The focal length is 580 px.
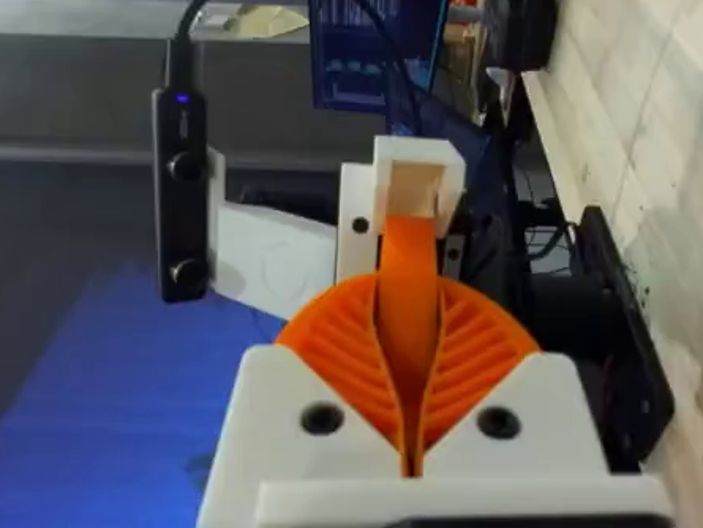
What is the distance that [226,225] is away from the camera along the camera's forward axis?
0.323 meters

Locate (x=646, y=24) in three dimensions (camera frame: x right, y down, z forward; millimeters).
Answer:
(194, -158, 365)

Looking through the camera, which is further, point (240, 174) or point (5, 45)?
point (240, 174)

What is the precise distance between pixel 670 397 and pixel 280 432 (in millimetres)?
280

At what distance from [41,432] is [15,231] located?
0.791m

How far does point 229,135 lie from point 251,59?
1.200ft

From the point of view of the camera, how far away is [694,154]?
12.00 inches

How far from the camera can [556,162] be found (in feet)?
1.839

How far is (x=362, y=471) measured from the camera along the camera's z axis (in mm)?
123

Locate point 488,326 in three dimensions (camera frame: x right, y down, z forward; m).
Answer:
(0.040, 0.018, 0.166)

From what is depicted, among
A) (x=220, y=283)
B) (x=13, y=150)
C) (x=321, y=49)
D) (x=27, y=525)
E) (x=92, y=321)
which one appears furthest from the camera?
(x=13, y=150)

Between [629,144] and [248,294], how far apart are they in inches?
10.99

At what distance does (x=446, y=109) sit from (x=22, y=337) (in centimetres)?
182.5

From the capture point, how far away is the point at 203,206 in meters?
0.322

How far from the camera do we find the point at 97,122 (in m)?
2.155

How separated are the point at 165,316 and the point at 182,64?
6.050 ft

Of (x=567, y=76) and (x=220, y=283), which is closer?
(x=220, y=283)

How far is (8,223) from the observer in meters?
2.259

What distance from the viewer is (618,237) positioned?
0.407 m

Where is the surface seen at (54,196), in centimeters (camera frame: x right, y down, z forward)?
(-113.5, -25.9, 229.8)

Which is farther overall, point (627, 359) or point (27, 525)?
point (27, 525)

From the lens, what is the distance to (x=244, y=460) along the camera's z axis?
0.124 metres

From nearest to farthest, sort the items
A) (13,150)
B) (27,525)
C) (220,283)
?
(220,283), (27,525), (13,150)
